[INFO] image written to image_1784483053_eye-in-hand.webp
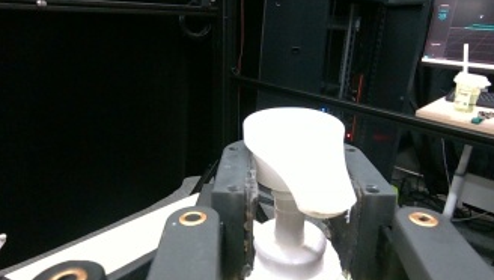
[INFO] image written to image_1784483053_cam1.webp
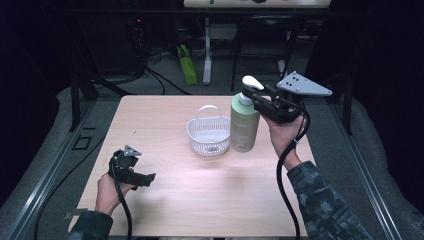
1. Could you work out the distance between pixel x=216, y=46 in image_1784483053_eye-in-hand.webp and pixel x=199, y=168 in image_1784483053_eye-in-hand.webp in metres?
~0.65 m
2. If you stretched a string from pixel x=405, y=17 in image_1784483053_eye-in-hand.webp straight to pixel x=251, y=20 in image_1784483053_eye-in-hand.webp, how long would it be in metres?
~0.71 m
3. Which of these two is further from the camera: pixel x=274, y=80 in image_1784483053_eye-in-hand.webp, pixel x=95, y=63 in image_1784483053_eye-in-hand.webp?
pixel x=274, y=80 in image_1784483053_eye-in-hand.webp
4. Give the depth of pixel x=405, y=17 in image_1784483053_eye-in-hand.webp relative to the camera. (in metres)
~1.49 m
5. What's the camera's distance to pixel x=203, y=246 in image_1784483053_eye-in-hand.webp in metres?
~0.06 m
